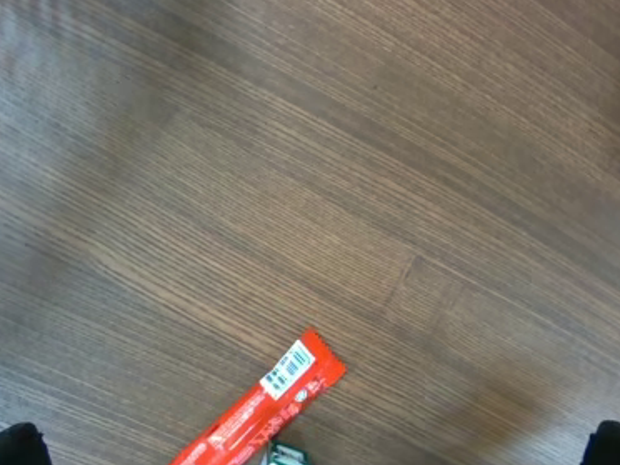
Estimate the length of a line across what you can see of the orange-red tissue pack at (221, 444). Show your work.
Real span ≈ 2.7 cm
Endpoints: (208, 430), (240, 464)
Span in pixels = √((240 - 208)² + (464 - 430)²) = 47 px
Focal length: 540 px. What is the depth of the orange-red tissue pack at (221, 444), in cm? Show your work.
Distance from the camera = focal length × real span / span in pixels = 540 × 2.7 / 47 = 31.0 cm
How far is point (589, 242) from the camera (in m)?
0.363
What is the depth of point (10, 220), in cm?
28.6
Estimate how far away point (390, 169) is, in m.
0.332
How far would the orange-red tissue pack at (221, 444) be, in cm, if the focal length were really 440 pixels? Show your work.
Distance from the camera = focal length × real span / span in pixels = 440 × 2.7 / 47 = 25.3 cm
